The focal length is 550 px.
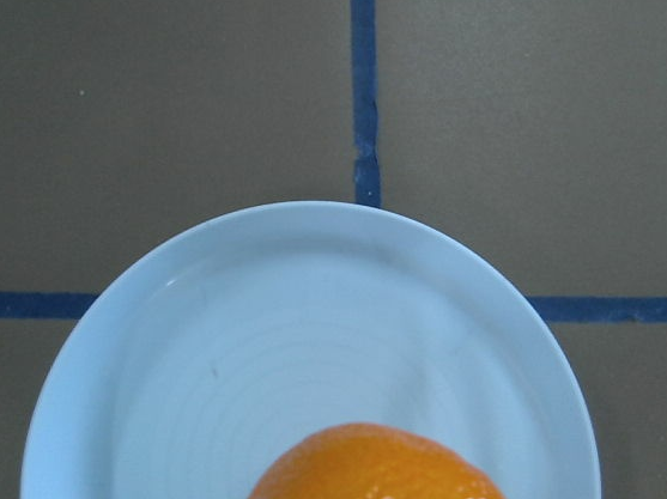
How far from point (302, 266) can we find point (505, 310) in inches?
3.00

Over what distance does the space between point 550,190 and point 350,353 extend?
10.2 centimetres

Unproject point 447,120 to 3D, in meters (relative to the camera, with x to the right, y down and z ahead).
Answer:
(0.046, -0.052, 0.223)

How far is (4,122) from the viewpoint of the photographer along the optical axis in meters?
0.217

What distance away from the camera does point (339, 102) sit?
22.3 cm

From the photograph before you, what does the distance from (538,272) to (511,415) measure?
0.055 metres

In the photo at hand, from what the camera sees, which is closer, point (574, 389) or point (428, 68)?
point (574, 389)

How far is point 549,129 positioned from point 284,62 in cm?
11.0

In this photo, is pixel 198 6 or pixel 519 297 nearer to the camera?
pixel 519 297

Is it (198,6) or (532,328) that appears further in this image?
(198,6)

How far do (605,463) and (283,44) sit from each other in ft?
0.671

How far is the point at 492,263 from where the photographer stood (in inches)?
8.48

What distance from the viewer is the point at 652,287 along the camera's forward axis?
217 millimetres

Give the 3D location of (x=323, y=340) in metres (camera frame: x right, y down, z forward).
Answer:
(-0.004, 0.034, 0.207)

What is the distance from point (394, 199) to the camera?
218 millimetres

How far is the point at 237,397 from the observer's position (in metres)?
0.204

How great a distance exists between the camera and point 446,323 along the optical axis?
0.680ft

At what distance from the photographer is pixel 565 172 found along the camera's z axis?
22.2 cm

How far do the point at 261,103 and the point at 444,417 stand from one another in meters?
0.140

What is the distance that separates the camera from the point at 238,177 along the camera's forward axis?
0.218 m

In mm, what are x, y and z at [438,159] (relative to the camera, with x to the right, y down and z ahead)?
(42, -36, 221)
